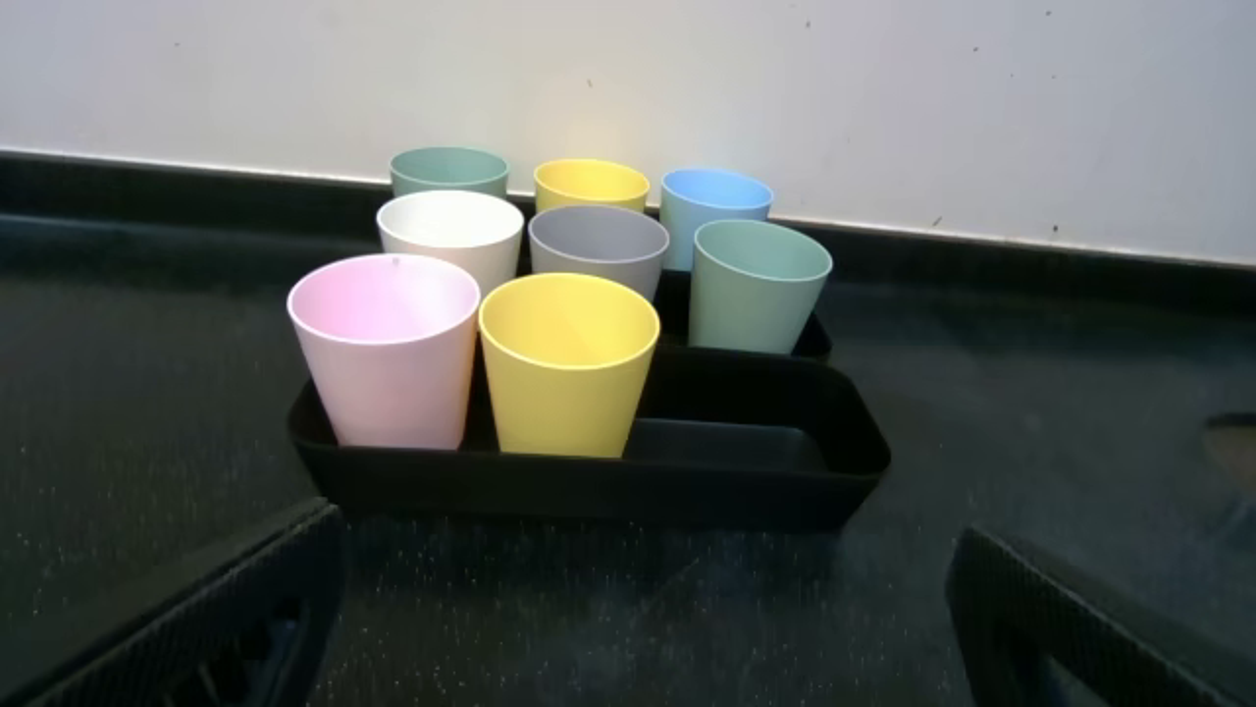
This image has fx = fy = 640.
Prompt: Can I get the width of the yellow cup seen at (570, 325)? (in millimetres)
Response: ~68 millimetres

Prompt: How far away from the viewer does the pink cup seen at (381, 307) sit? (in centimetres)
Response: ~30.4 centimetres

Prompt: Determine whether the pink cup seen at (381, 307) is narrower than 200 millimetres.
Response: Yep

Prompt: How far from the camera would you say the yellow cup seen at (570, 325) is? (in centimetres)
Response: ~31.7 centimetres

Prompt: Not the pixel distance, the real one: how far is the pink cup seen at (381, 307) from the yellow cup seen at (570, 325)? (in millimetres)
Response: ~91 millimetres

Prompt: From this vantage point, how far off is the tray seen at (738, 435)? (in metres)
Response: ~0.363 metres

